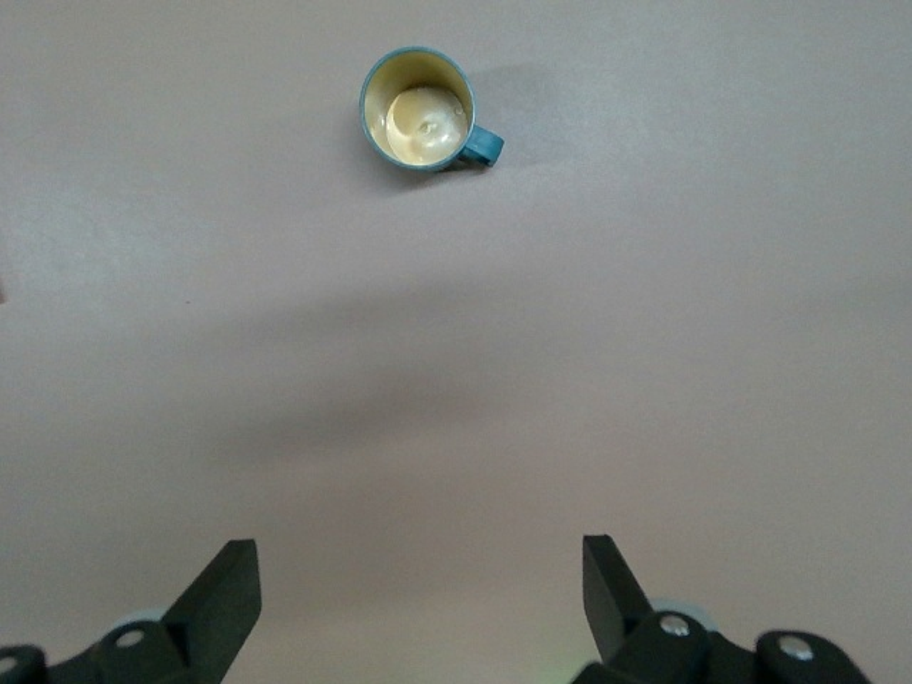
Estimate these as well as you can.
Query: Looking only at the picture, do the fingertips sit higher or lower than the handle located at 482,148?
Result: lower
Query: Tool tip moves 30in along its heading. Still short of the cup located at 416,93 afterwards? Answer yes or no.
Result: no
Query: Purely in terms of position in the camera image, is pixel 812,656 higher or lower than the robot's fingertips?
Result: lower
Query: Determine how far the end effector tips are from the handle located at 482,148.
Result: 36.3cm
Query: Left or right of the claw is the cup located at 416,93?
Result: left
